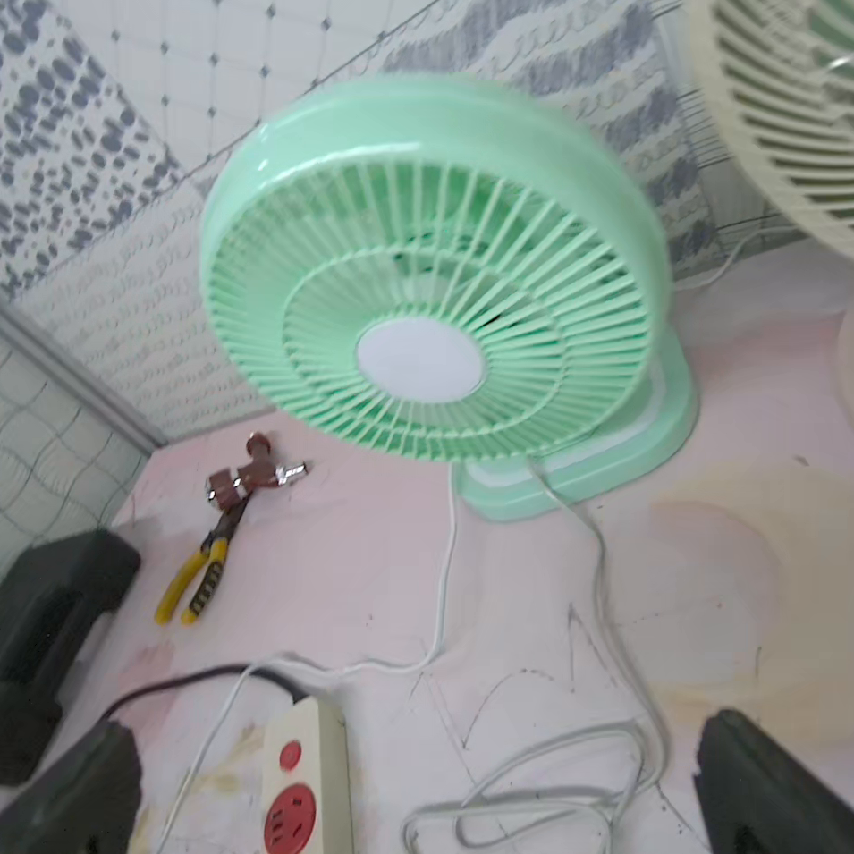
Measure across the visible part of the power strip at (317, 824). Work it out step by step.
True size ≈ 5.3 cm
Edge pixels: (264, 828), (351, 823)
Size in pixels = √((351 − 264)² + (828 − 823)²) = 87 px
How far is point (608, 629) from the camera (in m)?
0.353
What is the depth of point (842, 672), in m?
0.277
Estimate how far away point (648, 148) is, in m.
0.446
